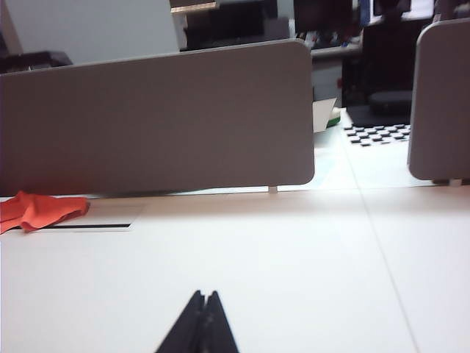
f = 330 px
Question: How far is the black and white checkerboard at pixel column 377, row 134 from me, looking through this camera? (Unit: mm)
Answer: 1077 mm

